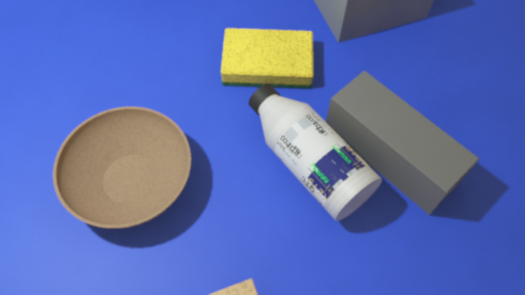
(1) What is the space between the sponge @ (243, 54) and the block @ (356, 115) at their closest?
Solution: 4.3cm
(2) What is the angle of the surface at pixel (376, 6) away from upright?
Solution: 0°
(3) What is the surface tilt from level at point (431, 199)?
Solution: 90°
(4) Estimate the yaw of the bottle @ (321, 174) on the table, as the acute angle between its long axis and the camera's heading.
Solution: 39°
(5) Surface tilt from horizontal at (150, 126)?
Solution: 47°
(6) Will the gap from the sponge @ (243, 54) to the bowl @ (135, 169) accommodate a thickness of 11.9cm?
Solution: no
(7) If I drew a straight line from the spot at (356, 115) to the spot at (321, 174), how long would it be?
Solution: 6.7cm
